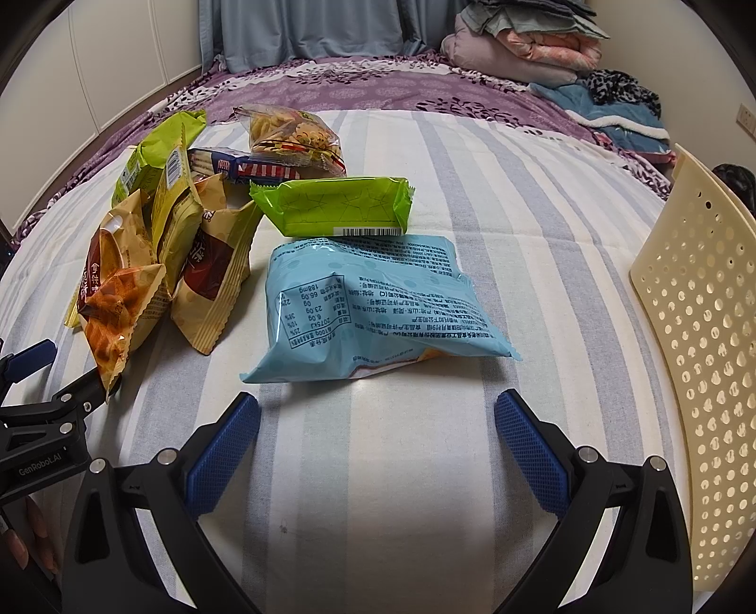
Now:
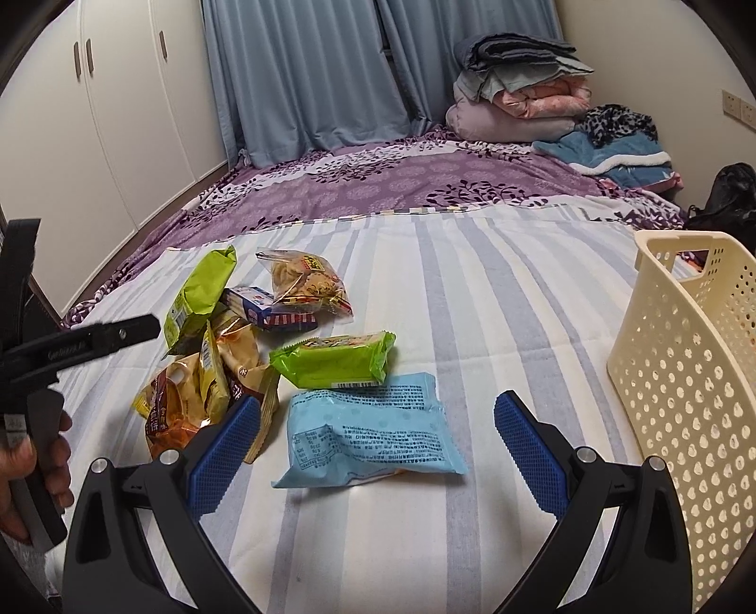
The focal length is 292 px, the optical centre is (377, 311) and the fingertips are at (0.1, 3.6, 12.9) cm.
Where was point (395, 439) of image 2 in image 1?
[432, 304]
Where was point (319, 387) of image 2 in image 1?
[314, 234]
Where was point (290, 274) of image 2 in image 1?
[274, 125]
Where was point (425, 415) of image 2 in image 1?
[455, 283]
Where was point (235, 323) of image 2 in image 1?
[200, 177]
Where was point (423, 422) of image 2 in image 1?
[456, 289]
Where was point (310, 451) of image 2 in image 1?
[305, 318]
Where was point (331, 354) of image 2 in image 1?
[338, 187]
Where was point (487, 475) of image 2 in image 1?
[530, 371]
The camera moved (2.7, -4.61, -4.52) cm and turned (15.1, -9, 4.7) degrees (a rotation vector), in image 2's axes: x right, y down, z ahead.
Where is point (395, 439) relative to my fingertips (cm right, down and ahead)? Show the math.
Match in image 1: (432, 304)
Lens distortion: small
Without the rotation = (432, 304) rotated by (-15.1, 9, -4.7) degrees = (486, 377)
Parallax in x = 486 - 395 = 91 px
Pixels from centre = 486 - 377 = 109 px
Depth = (focal length * move right - pixels from centre * move ahead) / parallax = (292 * 2.7 - 109 * (-4.52)) / 91 = (788.4 - (-492.68)) / 91 = 1281.08 / 91 = 14.1 cm
Right of the camera ≈ 0.9 cm
Down from the camera ≈ 6.6 cm
Offset = (right, down, depth) - fingertips = (0.9, 6.6, 14.1) - (0.1, 3.6, 12.9) = (0.8, 3.0, 1.2) cm
Would the fingertips close on that exact spot? no
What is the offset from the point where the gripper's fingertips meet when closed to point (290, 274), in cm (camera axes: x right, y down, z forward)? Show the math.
Match in image 1: (274, 125)
Lens distortion: too large to triangulate
Depth ≈ 26.6 cm
Right of the camera ≈ -8.2 cm
Down from the camera ≈ -3.5 cm
Offset = (right, down, depth) - fingertips = (-8.2, -3.5, 26.6) - (0.1, 3.6, 12.9) = (-8.3, -7.1, 13.7) cm
Would the fingertips close on that exact spot? no
